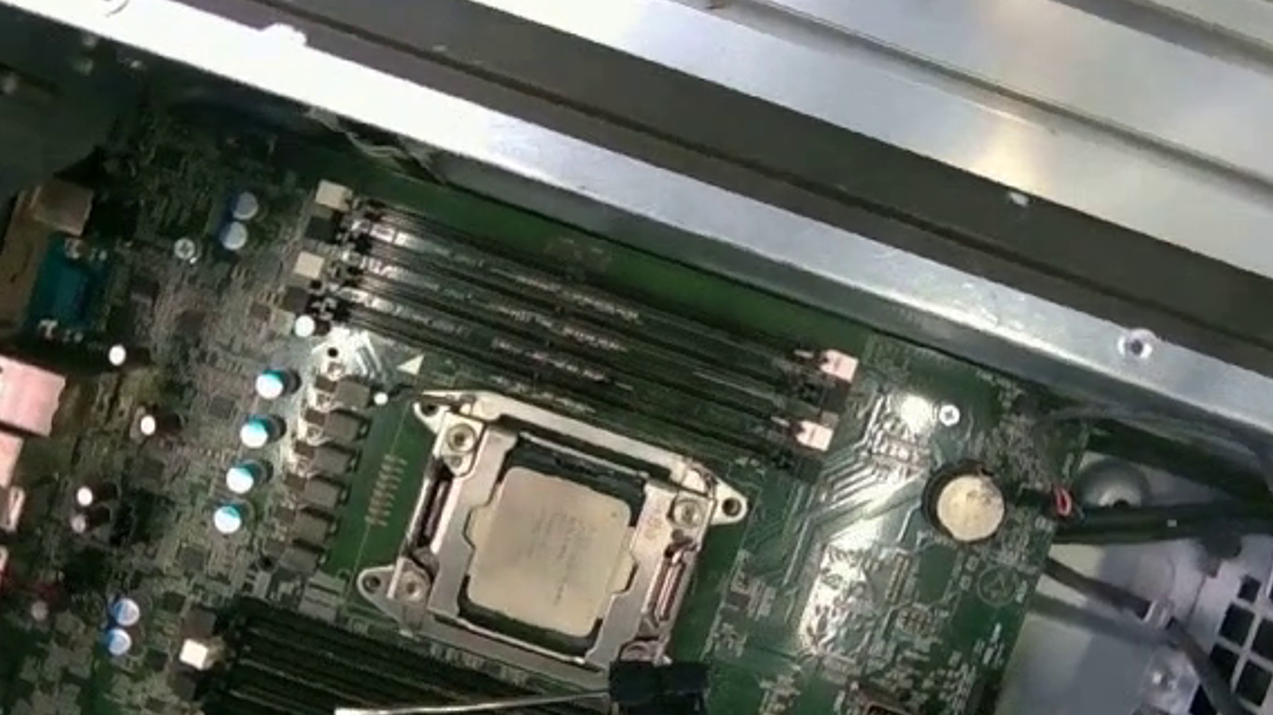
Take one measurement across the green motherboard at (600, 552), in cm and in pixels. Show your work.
Actual size ≈ 29.6 cm
Opposite edges: (28, 493), (1029, 597)
Apparent size = sqrt((1029 - 28)^2 + (597 - 493)^2) = 1006 px
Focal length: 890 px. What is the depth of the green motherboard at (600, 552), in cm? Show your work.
Depth = focal length * actual size / apparent size = 890 * 29.6 / 1006 = 26.2 cm
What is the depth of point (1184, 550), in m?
0.283
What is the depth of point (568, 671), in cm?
26.5
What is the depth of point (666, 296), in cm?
26.0
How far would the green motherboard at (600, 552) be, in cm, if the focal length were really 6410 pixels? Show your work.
Depth = focal length * actual size / apparent size = 6410 * 29.6 / 1006 = 188.6 cm
